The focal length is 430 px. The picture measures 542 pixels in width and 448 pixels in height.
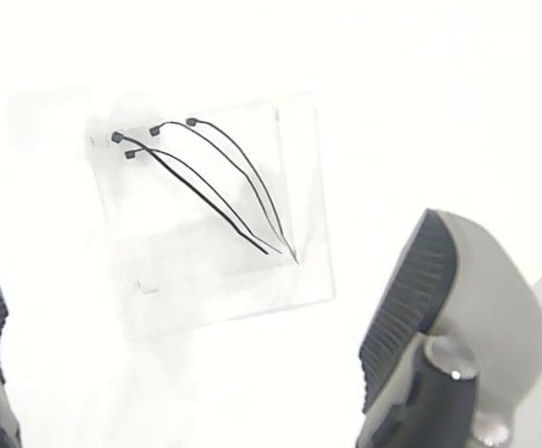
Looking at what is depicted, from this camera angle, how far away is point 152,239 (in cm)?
20.8

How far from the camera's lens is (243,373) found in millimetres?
242

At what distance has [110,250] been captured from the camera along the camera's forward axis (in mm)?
204

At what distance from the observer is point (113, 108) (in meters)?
0.187

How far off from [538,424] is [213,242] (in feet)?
4.600

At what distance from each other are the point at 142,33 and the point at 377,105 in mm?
121

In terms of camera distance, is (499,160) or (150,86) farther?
(499,160)

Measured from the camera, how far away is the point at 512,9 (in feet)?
0.761

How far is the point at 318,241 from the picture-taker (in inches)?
9.23

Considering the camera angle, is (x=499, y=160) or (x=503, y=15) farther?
(x=499, y=160)

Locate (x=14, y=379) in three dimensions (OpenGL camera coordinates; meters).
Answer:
(-0.137, -0.083, -0.205)

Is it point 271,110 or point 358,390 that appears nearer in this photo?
point 271,110

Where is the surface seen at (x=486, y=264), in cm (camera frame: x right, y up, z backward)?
(4.2, -0.8, -9.8)

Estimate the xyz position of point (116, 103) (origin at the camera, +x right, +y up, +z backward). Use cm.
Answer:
(-7.3, 5.7, -18.7)

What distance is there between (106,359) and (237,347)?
71mm

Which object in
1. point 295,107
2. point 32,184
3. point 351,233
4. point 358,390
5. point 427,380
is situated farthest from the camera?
point 358,390

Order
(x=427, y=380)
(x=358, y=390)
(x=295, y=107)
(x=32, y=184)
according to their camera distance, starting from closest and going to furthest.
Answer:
(x=427, y=380) < (x=32, y=184) < (x=295, y=107) < (x=358, y=390)

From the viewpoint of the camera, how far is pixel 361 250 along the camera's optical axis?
0.799 feet

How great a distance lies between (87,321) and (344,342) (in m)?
0.144

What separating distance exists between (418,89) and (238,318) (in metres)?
0.150

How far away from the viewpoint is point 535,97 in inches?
9.78

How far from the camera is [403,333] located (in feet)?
0.320

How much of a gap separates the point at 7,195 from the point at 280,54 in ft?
0.485
